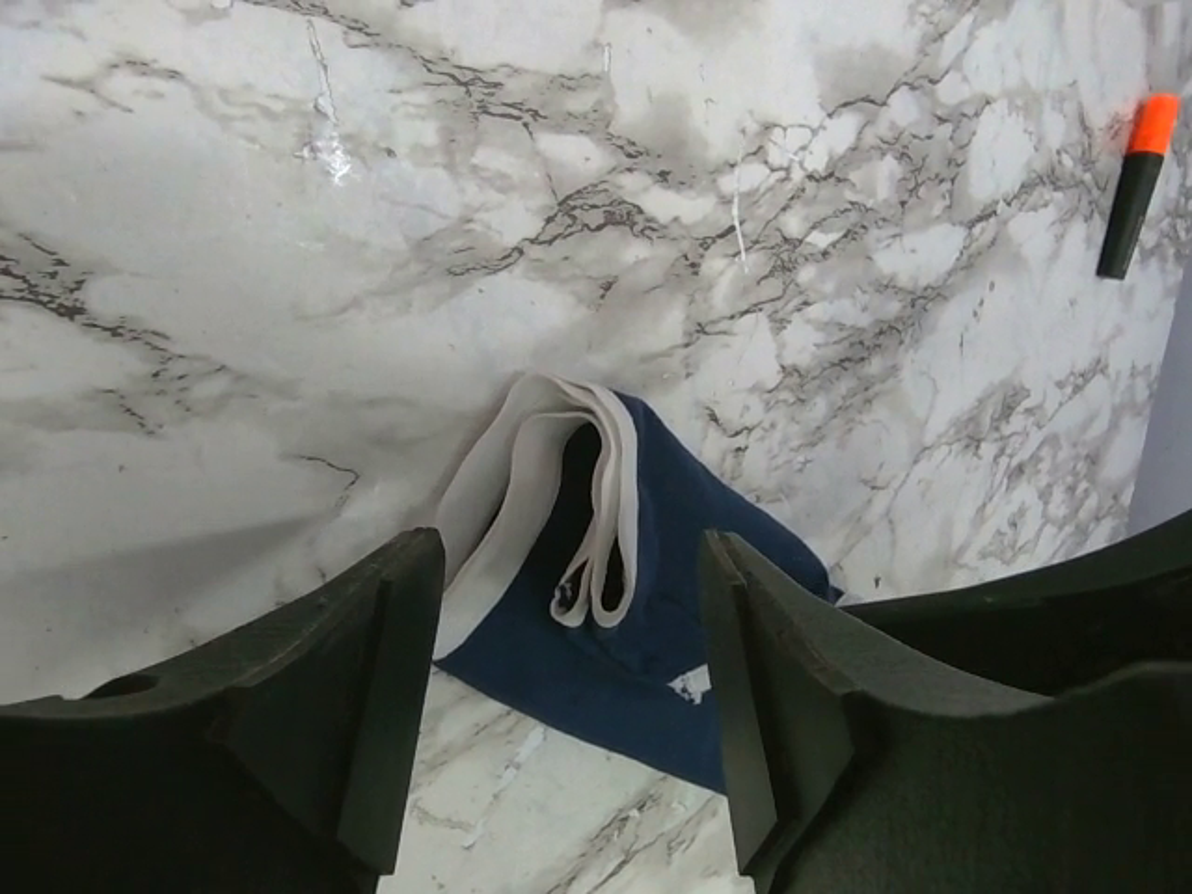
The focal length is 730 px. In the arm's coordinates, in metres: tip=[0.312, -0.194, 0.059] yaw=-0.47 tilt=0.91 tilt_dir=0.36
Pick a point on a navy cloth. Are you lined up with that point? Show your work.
Navy cloth: at (593, 680)
Where the gripper would land if it went straight down: (456, 497)
Offset right in the picture ≈ 0.036 m
Offset up in the picture ≈ -0.061 m
Picture right, in the arm's axes = (cos(yaw), sin(yaw)) = (cos(-0.47), sin(-0.47)) = (0.892, -0.453)
Picture up, in the arm's axes = (-sin(yaw), cos(yaw)) = (0.453, 0.892)
Move = offset right × picture right + offset up × picture up = 0.036 × (0.892, -0.453) + (-0.061) × (0.453, 0.892) = (0.004, -0.071) m
Goal = tip + move = (0.312, -0.194) + (0.004, -0.071) = (0.316, -0.265) m
Length of the move = √(0.004² + (-0.071)²) = 0.071 m
Lined up (within 0.02 m)? 0.071 ≥ 0.02, so no
